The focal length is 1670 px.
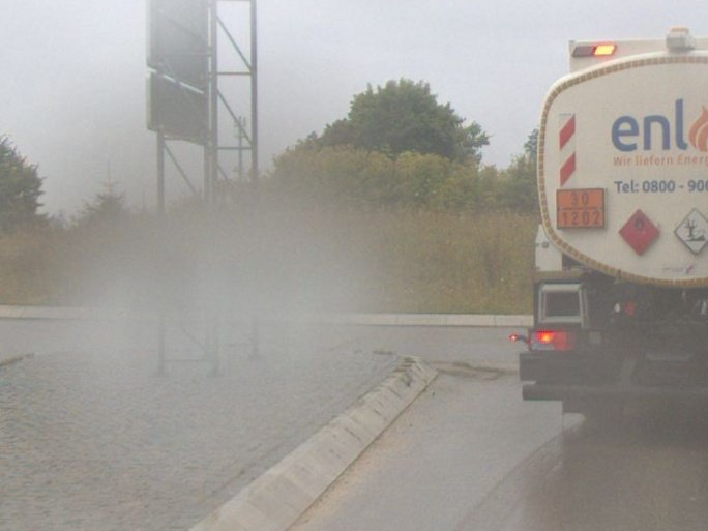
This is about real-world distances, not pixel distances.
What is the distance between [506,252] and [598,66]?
154 cm

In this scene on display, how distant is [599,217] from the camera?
12807 mm

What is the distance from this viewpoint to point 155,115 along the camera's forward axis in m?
16.0

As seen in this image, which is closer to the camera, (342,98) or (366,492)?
(366,492)

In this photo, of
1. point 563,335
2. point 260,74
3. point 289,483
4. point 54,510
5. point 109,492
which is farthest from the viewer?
point 260,74

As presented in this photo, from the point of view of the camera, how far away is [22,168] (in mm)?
63001

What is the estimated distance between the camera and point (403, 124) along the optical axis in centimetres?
1300

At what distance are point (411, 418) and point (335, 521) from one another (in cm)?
355

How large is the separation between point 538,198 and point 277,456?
3.47 metres

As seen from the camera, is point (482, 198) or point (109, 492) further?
point (482, 198)

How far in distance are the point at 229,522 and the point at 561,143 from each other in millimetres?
5348

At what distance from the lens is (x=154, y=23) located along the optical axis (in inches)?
630

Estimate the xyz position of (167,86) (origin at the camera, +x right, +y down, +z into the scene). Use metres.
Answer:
(-1.74, -1.62, 16.32)

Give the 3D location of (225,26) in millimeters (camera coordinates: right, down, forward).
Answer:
(-1348, -2426, 18163)

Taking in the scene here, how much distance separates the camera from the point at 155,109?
15965 millimetres

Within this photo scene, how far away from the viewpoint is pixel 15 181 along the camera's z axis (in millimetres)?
62455

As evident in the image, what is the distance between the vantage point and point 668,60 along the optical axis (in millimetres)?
12487

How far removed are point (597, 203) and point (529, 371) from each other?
134cm

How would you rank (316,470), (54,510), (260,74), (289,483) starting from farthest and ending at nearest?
(260,74), (316,470), (289,483), (54,510)

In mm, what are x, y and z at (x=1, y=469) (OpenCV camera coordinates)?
(-2018, 1127, 10150)

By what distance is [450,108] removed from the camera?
1294cm

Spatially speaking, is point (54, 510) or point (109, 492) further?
point (109, 492)

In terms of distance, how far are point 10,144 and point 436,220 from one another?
52.7 m
